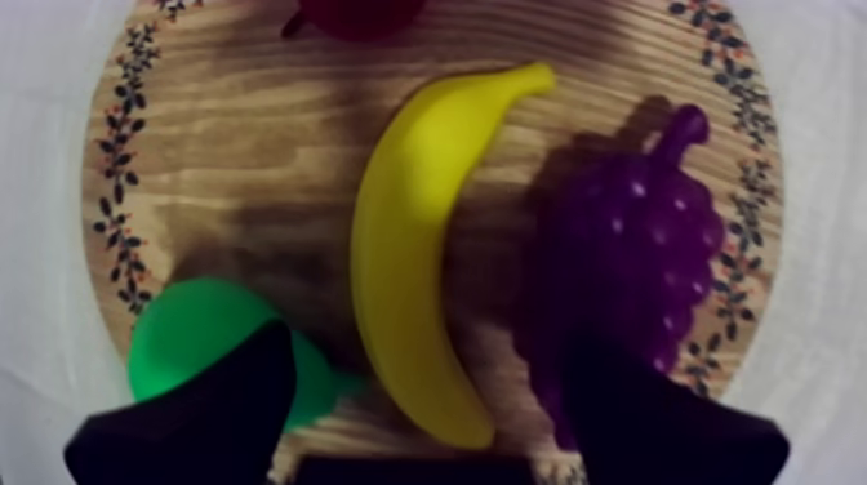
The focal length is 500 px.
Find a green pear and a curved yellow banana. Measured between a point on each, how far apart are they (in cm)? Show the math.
Green pear: at (194, 343), depth: about 14.9 cm
Curved yellow banana: at (407, 258), depth: about 15.8 cm
Difference across the image: about 7.7 cm
Depth difference = 15.8 - 14.9 = 0.9 cm
Straight-line distance = sqrt(difference across the image^2 + depth difference^2) = sqrt(7.7^2 + 0.9^2) = 7.8 cm
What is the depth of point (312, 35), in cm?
17.5
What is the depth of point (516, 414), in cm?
20.3
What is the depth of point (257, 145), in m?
0.182
